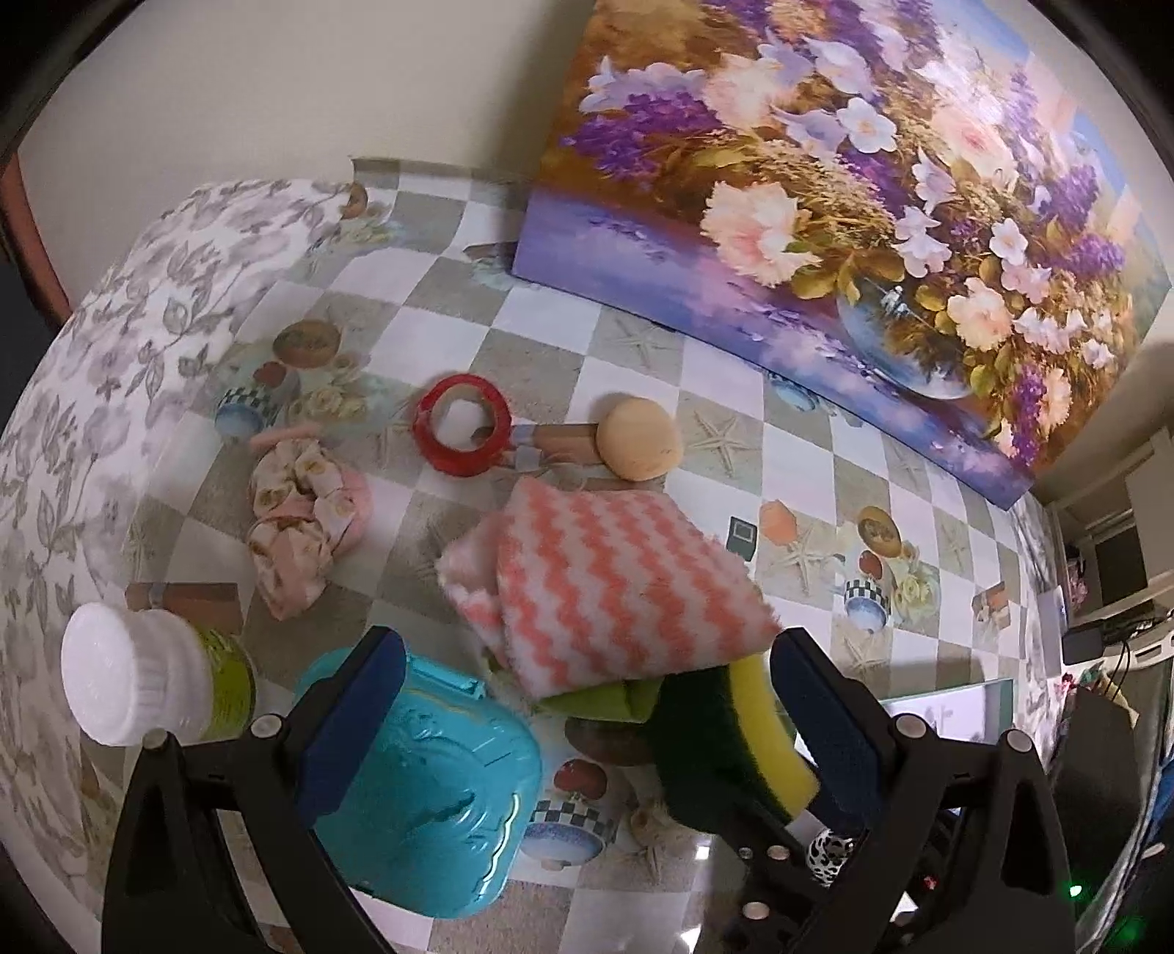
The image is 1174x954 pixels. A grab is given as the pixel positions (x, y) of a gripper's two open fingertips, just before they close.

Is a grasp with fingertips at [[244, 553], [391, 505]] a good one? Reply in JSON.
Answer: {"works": true}

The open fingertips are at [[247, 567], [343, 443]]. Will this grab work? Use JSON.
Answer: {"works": true}

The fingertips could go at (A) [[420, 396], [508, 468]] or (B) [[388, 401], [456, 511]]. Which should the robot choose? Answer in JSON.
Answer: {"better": "A", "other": "slips"}

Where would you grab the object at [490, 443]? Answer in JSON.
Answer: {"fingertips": [[395, 432], [528, 426]]}

